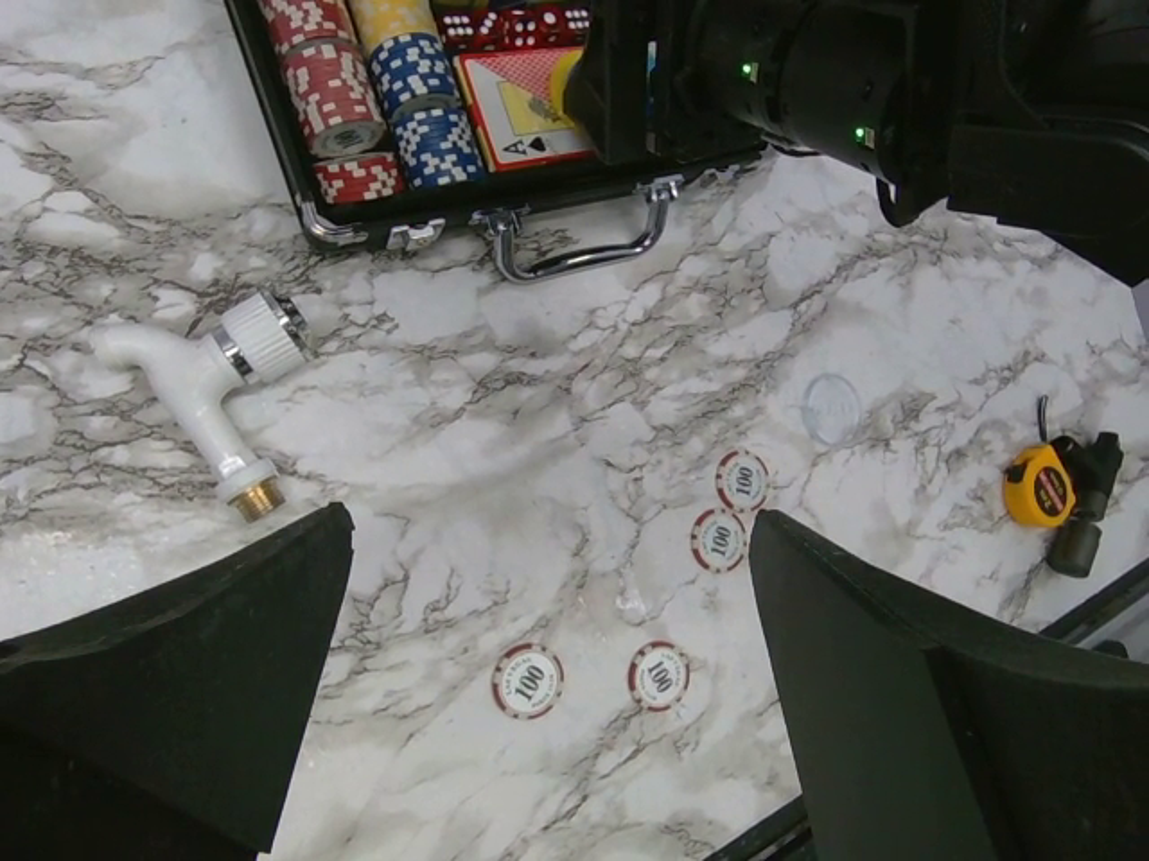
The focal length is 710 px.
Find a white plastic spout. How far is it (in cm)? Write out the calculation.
Position in the image: (207, 386)
Edge pixels: (180, 424), (302, 319)
Apparent span = √((302 − 180)² + (424 − 319)²) = 161 px
True span ≈ 7.2 cm
Depth = focal length × true span / apparent span = 710 × 7.2 / 161 = 31.8 cm
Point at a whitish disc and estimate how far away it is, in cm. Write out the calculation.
Position in the image: (833, 408)
Edge pixels: (830, 373), (830, 445)
Apparent span = 445 − 373 = 72 px
True span ≈ 5.1 cm
Depth = focal length × true span / apparent span = 710 × 5.1 / 72 = 50.3 cm
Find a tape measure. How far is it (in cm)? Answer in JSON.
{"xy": [1038, 488], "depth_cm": 54.4}
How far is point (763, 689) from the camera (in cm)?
44.6
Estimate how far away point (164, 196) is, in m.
0.337
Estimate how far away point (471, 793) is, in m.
0.366
